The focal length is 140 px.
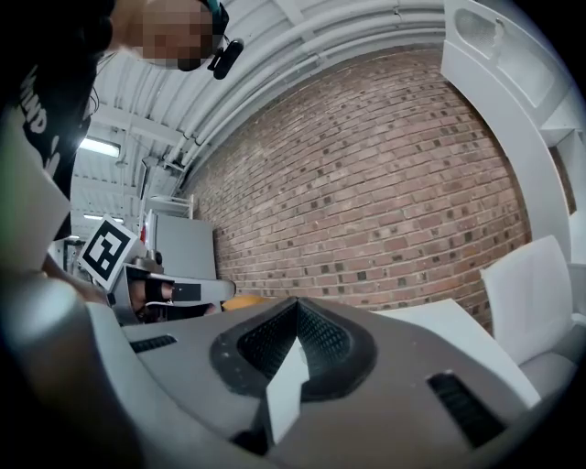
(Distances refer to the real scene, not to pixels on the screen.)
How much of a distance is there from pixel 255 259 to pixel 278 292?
0.284 meters

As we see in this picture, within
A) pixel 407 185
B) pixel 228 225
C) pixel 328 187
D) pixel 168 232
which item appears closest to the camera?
pixel 407 185

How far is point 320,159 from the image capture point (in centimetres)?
75.6

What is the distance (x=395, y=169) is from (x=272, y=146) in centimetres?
85.7

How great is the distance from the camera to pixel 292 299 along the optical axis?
101 millimetres

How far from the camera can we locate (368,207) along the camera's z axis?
611mm

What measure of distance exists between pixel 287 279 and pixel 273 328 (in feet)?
2.540

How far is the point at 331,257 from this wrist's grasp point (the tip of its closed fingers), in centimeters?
61.3

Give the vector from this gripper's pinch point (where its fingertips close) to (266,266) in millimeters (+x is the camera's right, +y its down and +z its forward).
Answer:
(-194, 184, 787)

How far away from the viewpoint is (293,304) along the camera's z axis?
96mm

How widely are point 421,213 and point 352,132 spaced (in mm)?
570

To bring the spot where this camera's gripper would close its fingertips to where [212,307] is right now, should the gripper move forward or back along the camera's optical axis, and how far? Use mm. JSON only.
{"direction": "forward", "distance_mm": 46}

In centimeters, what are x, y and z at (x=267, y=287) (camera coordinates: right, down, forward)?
(-19.7, 38.0, 87.8)

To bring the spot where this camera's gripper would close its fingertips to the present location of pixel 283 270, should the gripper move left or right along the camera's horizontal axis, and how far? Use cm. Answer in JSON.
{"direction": "left", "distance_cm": 7.7}

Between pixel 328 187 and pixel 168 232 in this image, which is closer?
pixel 328 187

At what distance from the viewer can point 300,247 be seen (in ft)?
2.552

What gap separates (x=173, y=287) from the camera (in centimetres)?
10.9

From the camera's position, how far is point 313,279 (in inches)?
28.45

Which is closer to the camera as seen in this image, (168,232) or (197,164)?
(168,232)

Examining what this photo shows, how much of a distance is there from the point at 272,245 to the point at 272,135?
0.874 m

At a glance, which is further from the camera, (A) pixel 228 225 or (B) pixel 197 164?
(B) pixel 197 164

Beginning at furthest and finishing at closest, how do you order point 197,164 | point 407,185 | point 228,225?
point 197,164 > point 228,225 > point 407,185

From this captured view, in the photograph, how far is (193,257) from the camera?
95.6cm

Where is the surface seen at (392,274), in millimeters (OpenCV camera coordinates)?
(427, 197, 534)

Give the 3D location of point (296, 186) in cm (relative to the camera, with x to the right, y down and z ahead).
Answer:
(-0.6, -27.1, 82.4)

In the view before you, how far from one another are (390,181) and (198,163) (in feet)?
8.132

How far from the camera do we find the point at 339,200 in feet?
2.249
